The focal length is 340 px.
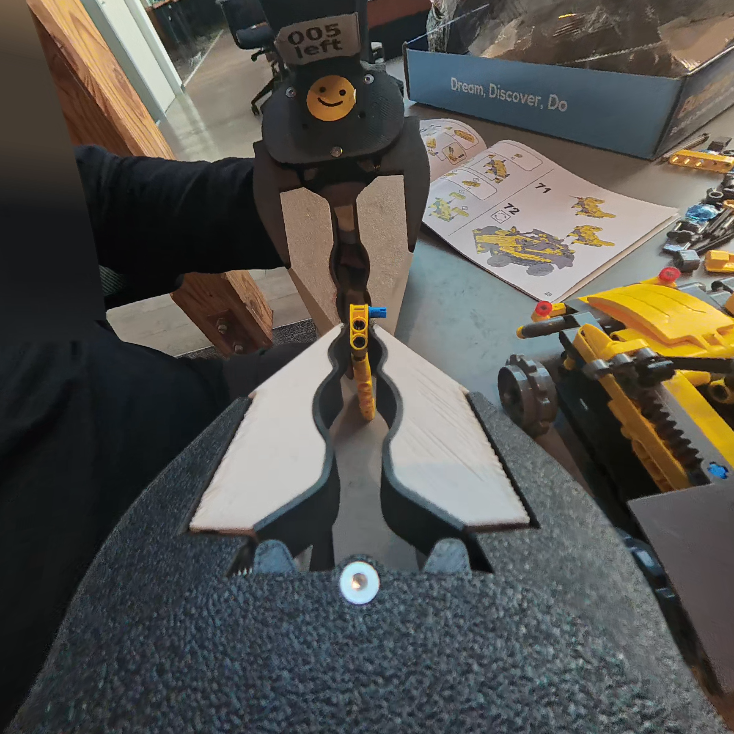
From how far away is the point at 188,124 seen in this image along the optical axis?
321.4cm

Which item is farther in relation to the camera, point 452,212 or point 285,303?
point 285,303

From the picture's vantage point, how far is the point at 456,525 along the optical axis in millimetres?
64

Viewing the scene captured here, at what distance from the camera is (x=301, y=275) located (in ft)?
0.561

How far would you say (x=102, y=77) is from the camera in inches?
25.40

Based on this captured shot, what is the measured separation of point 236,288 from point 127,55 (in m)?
4.025

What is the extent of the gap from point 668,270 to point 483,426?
168 millimetres

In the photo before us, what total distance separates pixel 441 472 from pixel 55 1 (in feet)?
3.252

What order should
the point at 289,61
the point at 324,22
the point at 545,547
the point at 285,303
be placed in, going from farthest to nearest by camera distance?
the point at 285,303 > the point at 289,61 > the point at 324,22 > the point at 545,547

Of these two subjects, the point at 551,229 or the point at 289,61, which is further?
the point at 551,229

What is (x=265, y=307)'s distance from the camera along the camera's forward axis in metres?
1.248

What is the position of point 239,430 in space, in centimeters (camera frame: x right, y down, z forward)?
(-3.2, 1.6, 8.4)

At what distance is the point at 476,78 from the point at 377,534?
446 mm

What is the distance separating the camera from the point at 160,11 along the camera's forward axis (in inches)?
170.67

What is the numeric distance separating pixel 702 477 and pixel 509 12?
467 millimetres

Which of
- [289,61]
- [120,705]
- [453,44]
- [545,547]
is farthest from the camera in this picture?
[453,44]

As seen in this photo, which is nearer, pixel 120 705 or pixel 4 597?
pixel 120 705

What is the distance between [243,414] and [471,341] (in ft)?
0.537

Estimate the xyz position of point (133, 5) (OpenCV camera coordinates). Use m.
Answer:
(-2.442, -3.771, 3.491)

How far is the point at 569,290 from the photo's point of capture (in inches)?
8.74

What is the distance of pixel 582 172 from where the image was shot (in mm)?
294

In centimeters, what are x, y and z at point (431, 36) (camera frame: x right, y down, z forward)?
(7.4, -38.3, 39.4)

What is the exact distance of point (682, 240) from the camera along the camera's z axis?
0.733 feet
